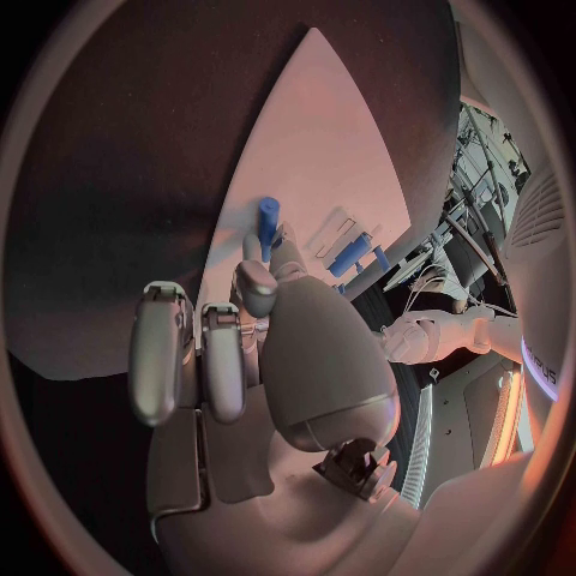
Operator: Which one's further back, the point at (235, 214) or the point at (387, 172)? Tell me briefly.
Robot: Farther: the point at (387, 172)
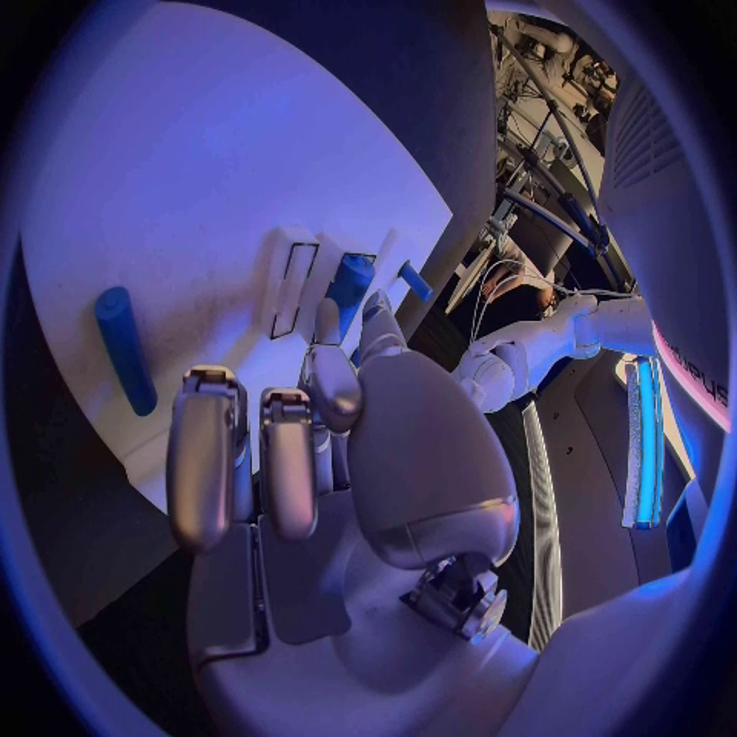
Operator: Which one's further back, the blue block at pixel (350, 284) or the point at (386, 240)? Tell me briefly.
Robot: Farther: the point at (386, 240)
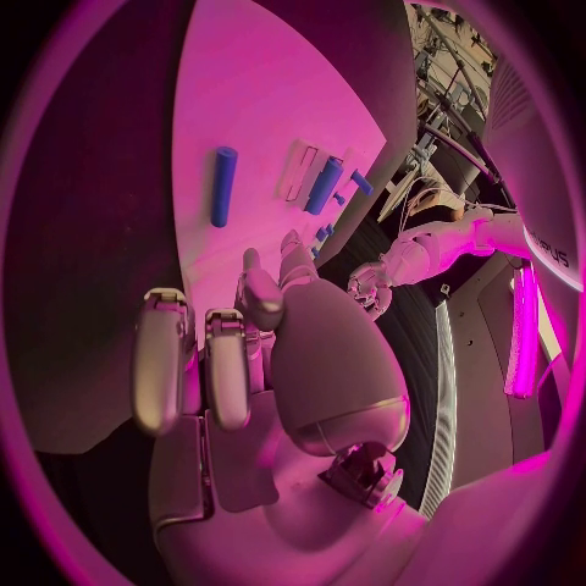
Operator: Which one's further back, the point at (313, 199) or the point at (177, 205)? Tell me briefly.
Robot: Farther: the point at (313, 199)
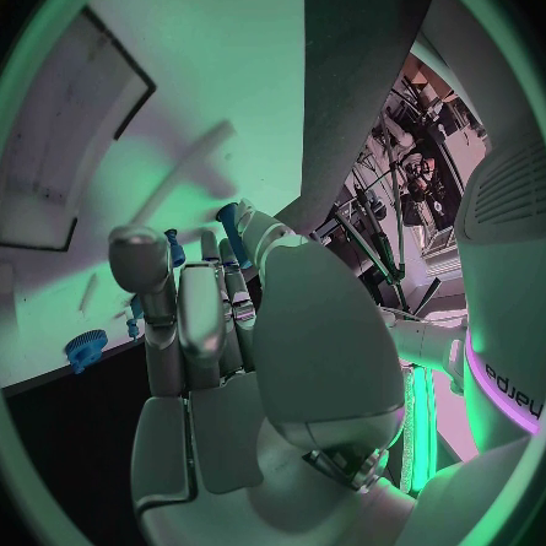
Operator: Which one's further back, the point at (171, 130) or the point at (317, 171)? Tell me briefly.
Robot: Farther: the point at (317, 171)
